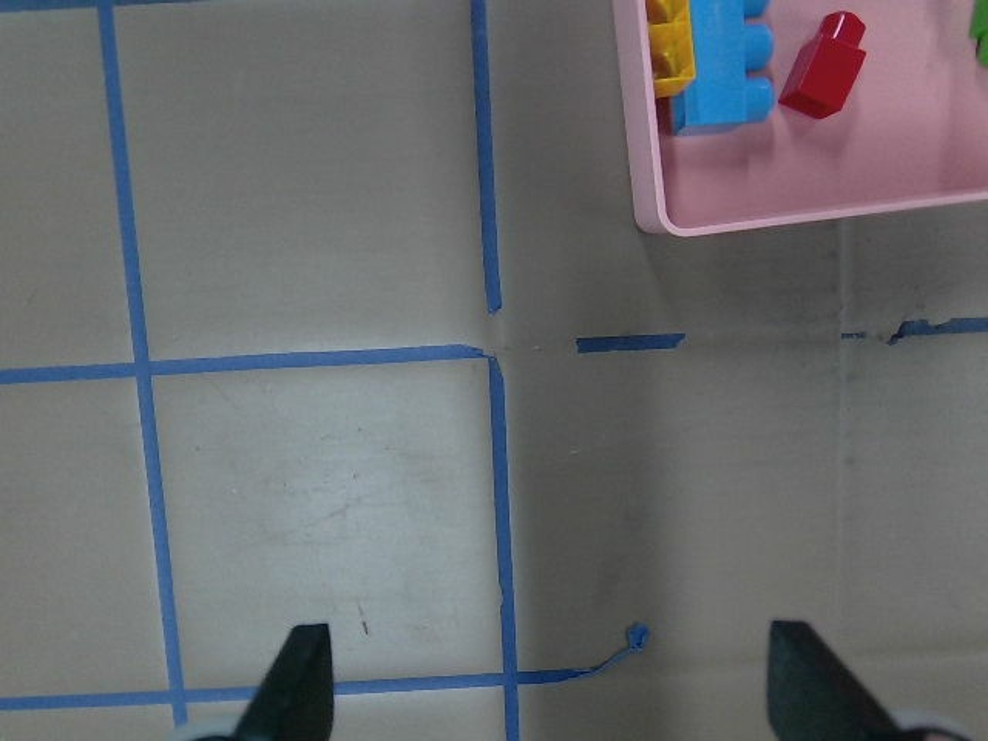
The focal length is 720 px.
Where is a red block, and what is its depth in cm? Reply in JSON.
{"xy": [828, 62], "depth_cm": 43.7}
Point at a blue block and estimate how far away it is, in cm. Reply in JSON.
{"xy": [732, 47], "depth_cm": 43.2}
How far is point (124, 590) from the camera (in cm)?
50.5
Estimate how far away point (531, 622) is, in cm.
51.2
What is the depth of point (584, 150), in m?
0.474
